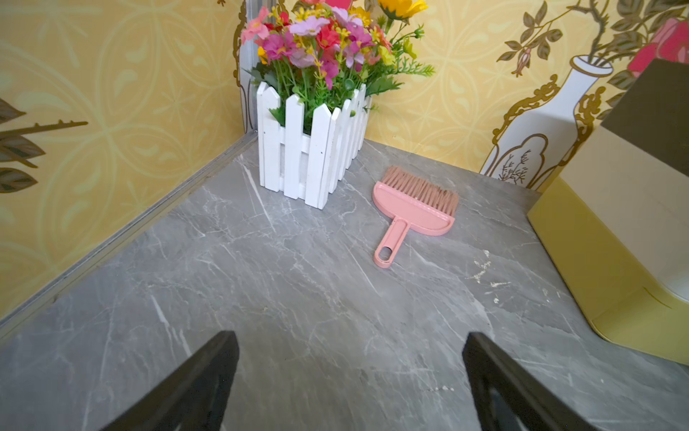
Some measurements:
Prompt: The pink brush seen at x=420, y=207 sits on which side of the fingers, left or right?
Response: right

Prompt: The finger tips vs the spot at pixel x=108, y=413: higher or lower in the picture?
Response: higher

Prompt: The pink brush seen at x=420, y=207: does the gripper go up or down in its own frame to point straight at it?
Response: down

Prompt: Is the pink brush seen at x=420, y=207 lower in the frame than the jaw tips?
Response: no

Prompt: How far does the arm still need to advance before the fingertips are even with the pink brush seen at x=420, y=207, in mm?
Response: 246

